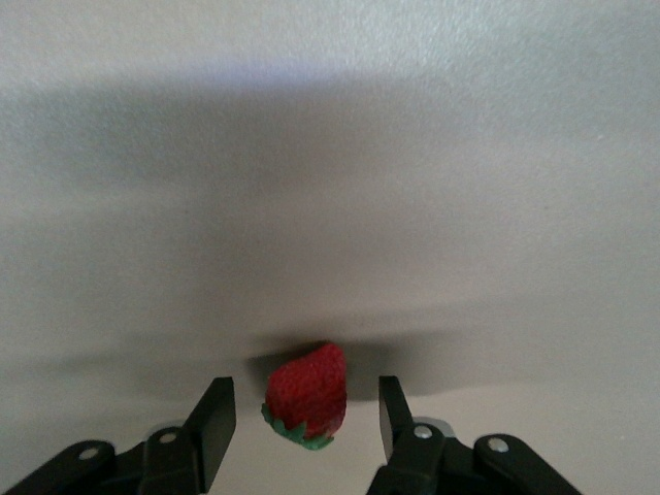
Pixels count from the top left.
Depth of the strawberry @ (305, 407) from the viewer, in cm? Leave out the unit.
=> 14.2
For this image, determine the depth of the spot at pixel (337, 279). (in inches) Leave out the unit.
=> 5.8
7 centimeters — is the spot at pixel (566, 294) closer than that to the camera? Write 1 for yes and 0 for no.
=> 0
